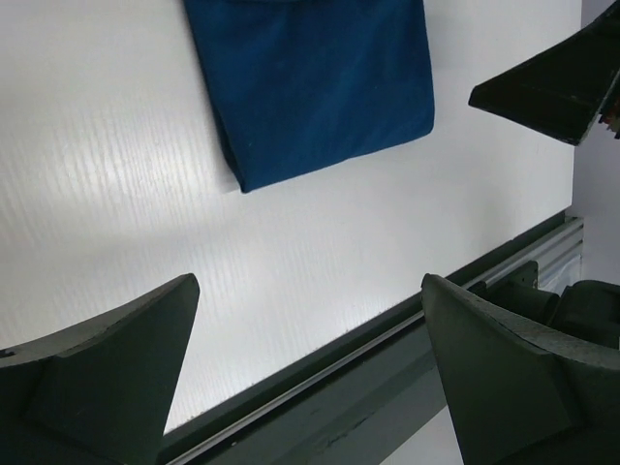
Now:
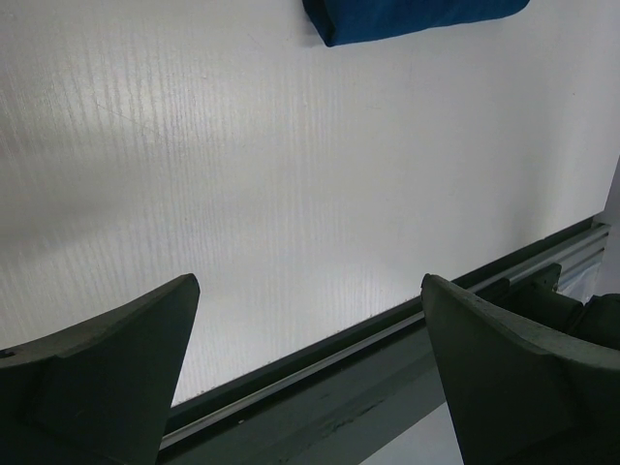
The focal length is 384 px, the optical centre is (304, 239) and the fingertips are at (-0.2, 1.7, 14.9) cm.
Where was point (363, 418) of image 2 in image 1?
[357, 431]
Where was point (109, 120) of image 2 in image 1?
[81, 188]
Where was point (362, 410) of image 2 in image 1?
[355, 423]
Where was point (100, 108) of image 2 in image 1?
[71, 179]
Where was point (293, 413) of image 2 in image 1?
[284, 432]
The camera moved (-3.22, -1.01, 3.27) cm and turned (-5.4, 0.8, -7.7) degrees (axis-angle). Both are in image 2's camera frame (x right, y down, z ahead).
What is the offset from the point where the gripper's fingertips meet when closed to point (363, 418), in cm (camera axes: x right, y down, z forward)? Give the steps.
Match in image 1: (357, 431)
Lens distortion: small
Corrected for the turn = (357, 431) rotated by (5.4, -0.8, 7.7) degrees = (327, 392)
Disparity in x = 327 - 363 = -36 px
Pixels from centre = 327 - 304 = 23 px
Depth = (focal length · move right - pixels from centre · move ahead) / disparity = (384 · (-3.22) - 23 · 3.27) / (-36) = (-1236.48 - 75.21) / (-36) = -1311.69 / (-36) = 36.4 cm
Right of the camera ≈ 5.8 cm
Down from the camera ≈ 17.2 cm
From the fingertips = (right, down, depth) - fingertips = (5.8, 17.2, 36.4) - (-0.2, 1.7, 14.9) = (6.0, 15.5, 21.5) cm
Is that point where the fingertips would close? no
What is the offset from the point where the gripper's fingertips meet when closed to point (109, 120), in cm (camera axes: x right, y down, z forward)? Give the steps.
Match in image 1: (81, 188)
Lens distortion: small
Corrected for the turn = (81, 188) rotated by (5.4, -0.8, 7.7) degrees = (81, 119)
Disparity in x = 81 - 109 = -28 px
Pixels from centre = 81 - 304 = -223 px
Depth = (focal length · move right - pixels from centre · move ahead) / disparity = (384 · (-3.22) - (-223) · 3.27) / (-28) = (-1236.48 - (-729.21)) / (-28) = -507.27 / (-28) = 18.1 cm
Right of the camera = (x - centre x) · depth / focal length = (109 - 304) · 18.1 / 384 = -9.2 cm
Down from the camera = (y - centre y) · depth / focal length = (120 - 239) · 18.1 / 384 = -5.6 cm
From the fingertips = (right, down, depth) - fingertips = (-9.2, -5.6, 18.1) - (-0.2, 1.7, 14.9) = (-9.0, -7.3, 3.2) cm
Is that point where the fingertips would close? no
